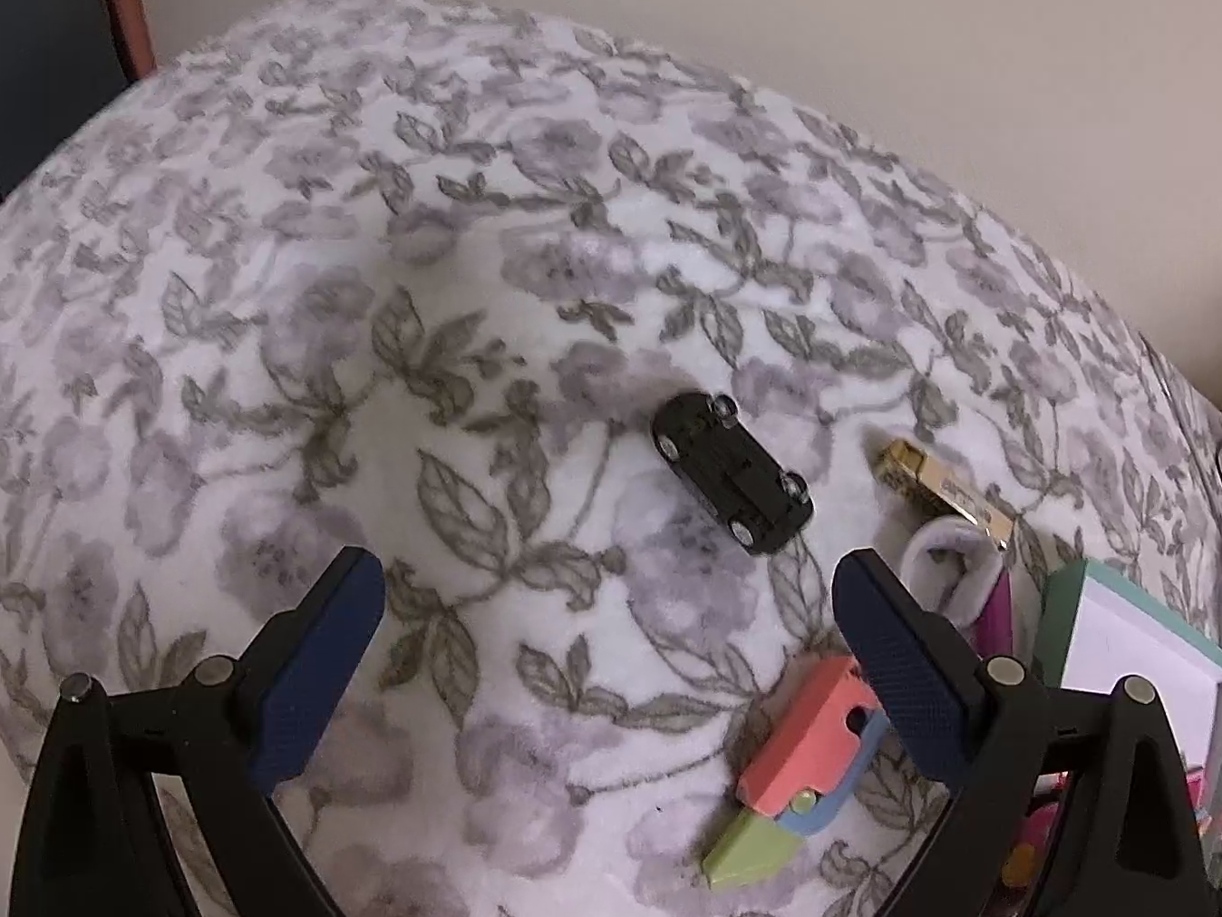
Query: In the real world, how long is the black toy car? I need it in cm. No need to be exact. Format: JSON
Result: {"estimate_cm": 8}
Query: Need the closer of the black toy car and the pink-blue-green toy knife to the camera. Format: JSON
Result: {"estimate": "pink-blue-green toy knife"}
